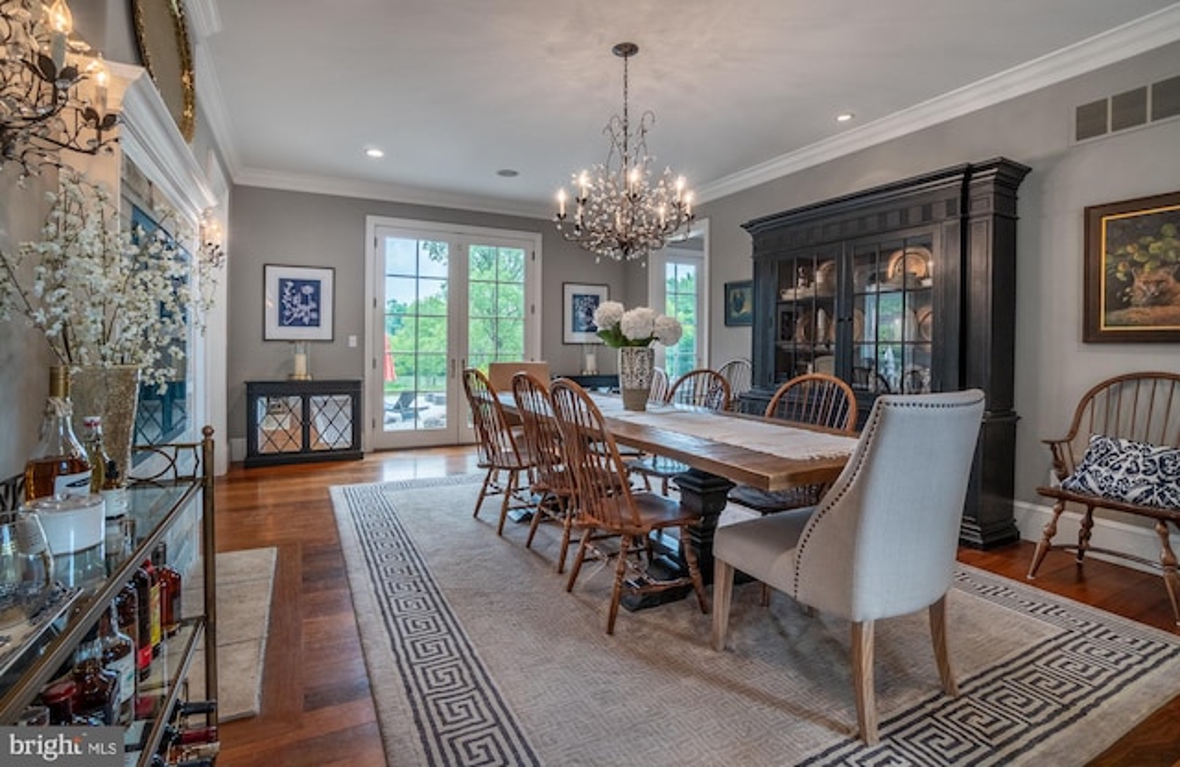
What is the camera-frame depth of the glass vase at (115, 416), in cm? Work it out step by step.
Edge pixels: (122, 364), (122, 480)
True size parallel to the image plane: about 25.5 cm
Size in the image = 480 - 364 = 116 px
Focal length: about 590 px
Distance from the camera = focal length * true size / size in the image = 590 * 25.5 / 116 = 129.7 cm
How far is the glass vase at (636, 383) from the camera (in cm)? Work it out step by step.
Edge pixels: (636, 346), (636, 411)
True size parallel to the image plane: about 33.5 cm
Size in the image = 411 - 346 = 65 px
Distance from the camera = focal length * true size / size in the image = 590 * 33.5 / 65 = 304.1 cm
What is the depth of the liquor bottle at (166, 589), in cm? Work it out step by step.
Edge pixels: (161, 542), (174, 634)
True size parallel to the image plane: about 22.9 cm
Size in the image = sqrt((174 - 161)^2 + (634 - 542)^2) = 93 px
Distance from the camera = focal length * true size / size in the image = 590 * 22.9 / 93 = 145.3 cm
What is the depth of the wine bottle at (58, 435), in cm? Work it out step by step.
Edge pixels: (56, 365), (56, 496)
True size parallel to the image plane: about 24.6 cm
Size in the image = 496 - 365 = 131 px
Distance from the camera = focal length * true size / size in the image = 590 * 24.6 / 131 = 110.8 cm
